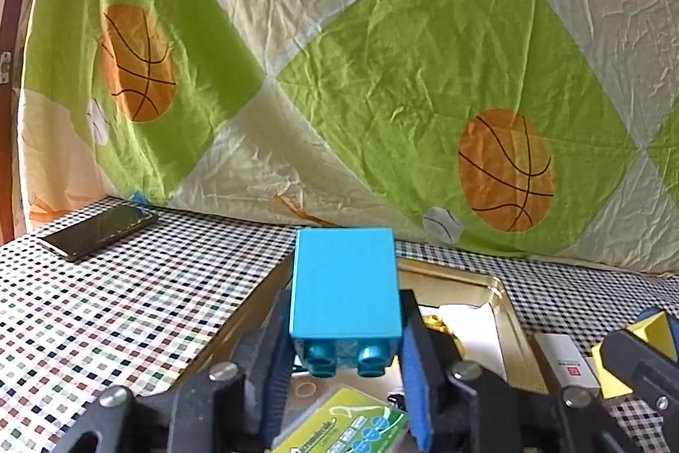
The actual length of the blue toy block at [343, 316] is close to 43 mm.
For the blue toy block at [343, 316], the width is 31 mm.
The distance from the checked cloth at [108, 313] to the blue toy block at [343, 316] is 255 mm.
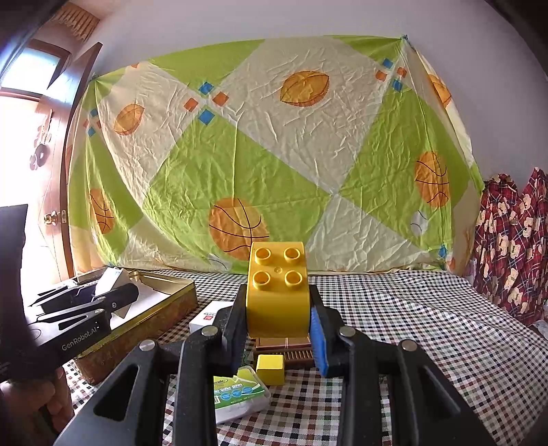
The distance from the little yellow cube at [271, 372] to the white box at [206, 316] is 119 mm.
